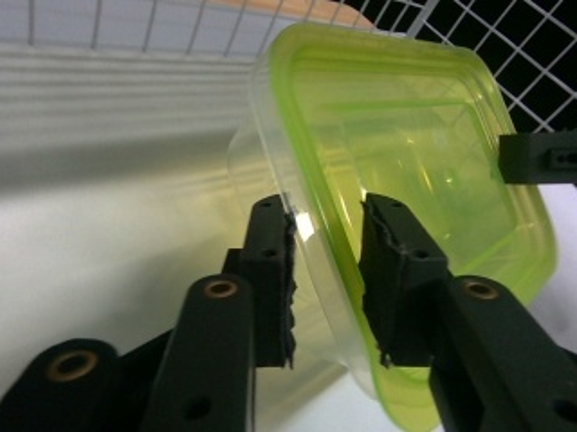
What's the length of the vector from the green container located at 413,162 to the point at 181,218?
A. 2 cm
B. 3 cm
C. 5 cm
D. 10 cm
D
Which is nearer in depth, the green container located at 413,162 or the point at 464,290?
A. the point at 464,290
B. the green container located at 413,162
A
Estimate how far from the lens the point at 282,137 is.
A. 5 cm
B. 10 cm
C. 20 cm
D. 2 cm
B
